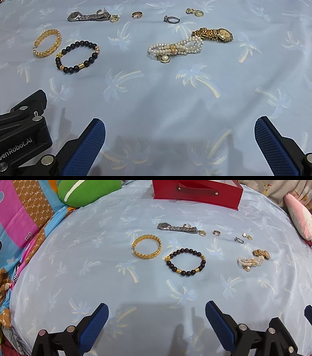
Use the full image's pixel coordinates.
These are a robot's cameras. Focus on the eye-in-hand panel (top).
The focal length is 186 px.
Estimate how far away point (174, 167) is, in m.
0.149
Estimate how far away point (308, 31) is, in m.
0.287
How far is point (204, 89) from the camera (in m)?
0.203
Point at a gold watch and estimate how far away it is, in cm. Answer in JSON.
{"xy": [214, 33], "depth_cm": 25.6}
